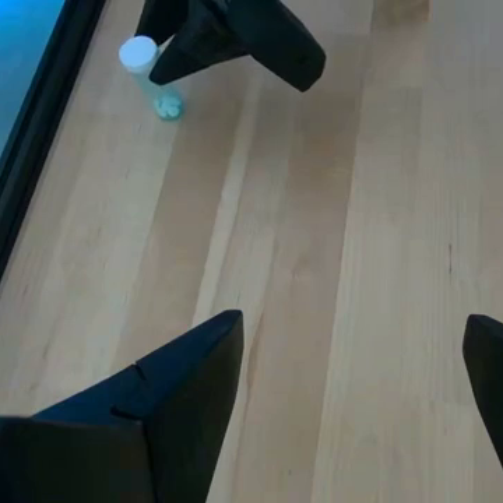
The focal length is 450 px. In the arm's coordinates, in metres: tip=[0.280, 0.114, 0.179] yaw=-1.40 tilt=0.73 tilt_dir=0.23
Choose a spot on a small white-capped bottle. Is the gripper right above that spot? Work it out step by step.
Small white-capped bottle: at (140, 50)
Going straight down, the gripper lands at: (348, 399)
Offset right in the picture ≈ -0.137 m
Offset up in the picture ≈ 0.224 m
Picture right, in the arm's axes = (cos(yaw), sin(yaw)) = (cos(-1.40), sin(-1.40)) = (0.170, -0.985)
Picture up, in the arm's axes = (-sin(yaw), cos(yaw)) = (0.985, 0.170)
Move = offset right × picture right + offset up × picture up = -0.137 × (0.170, -0.985) + 0.224 × (0.985, 0.170) = (0.197, 0.173) m
Goal = tip + move = (0.280, 0.114) + (0.197, 0.173) = (0.477, 0.287) m
Length of the move = √(0.197² + 0.173²) = 0.262 m
Lined up (within 0.02 m)? 0.262 ≥ 0.02, so no
